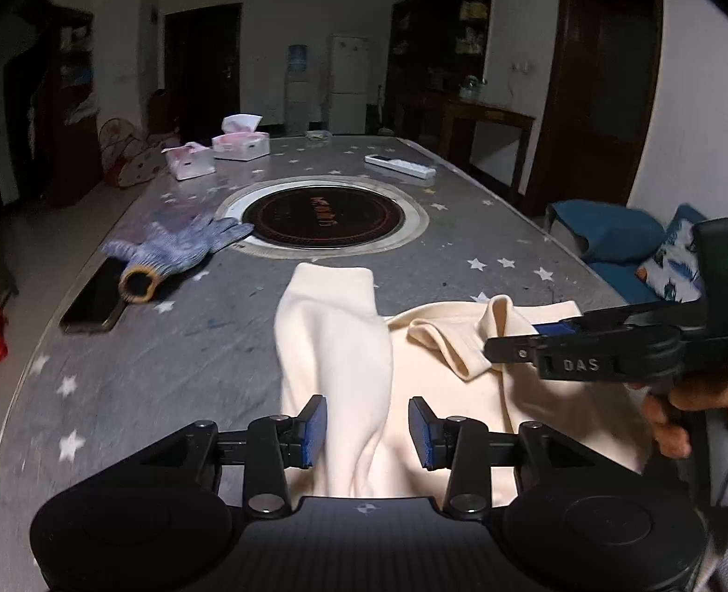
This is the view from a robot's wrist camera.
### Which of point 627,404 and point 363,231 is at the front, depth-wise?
point 627,404

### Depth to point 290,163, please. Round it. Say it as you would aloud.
two feet

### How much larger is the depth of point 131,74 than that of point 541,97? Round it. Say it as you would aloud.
two feet

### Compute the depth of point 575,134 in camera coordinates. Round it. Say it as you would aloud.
six feet

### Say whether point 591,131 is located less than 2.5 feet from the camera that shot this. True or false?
false

